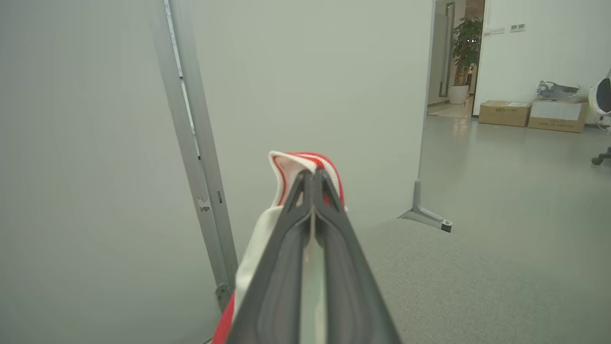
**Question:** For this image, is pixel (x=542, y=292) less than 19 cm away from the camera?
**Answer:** no

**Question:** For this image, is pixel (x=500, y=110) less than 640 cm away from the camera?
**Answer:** yes

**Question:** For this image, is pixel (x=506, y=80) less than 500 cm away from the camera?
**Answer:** yes

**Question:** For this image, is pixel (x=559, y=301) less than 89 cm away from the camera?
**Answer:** yes

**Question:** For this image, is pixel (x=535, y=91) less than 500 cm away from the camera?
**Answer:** yes

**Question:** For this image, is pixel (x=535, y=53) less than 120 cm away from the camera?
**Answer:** no

